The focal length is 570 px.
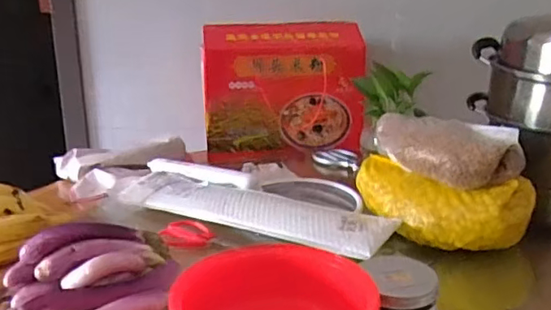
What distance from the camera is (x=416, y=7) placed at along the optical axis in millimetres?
1807

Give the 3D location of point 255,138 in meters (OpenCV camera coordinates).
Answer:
(-0.047, -0.040, 1.346)

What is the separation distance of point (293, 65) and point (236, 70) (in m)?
0.133

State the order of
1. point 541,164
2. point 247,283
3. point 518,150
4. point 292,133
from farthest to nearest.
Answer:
point 292,133
point 541,164
point 518,150
point 247,283

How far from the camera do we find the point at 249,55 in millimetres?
1295

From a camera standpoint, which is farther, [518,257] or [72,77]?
[72,77]

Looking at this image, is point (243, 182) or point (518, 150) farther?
point (243, 182)

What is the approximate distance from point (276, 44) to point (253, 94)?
0.427 ft

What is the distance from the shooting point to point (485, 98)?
1029mm

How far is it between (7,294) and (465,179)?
60.9 cm

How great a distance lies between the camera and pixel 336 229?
0.807m

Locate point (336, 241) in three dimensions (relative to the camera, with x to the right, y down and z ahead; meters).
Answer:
(0.085, 0.121, 0.790)

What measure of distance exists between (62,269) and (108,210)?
13.71 inches

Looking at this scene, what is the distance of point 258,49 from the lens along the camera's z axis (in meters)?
1.304

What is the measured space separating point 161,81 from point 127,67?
99 mm

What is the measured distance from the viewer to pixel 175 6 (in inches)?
62.58

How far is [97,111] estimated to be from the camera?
157.7cm

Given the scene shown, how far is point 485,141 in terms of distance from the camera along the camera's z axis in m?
0.758

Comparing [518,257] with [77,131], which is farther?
[77,131]

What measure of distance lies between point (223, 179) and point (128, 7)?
728 mm

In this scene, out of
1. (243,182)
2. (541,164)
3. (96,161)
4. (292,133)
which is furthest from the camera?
(292,133)

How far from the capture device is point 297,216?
859 mm

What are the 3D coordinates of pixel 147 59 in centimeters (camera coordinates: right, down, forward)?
(-35.4, -26.4, 156.2)
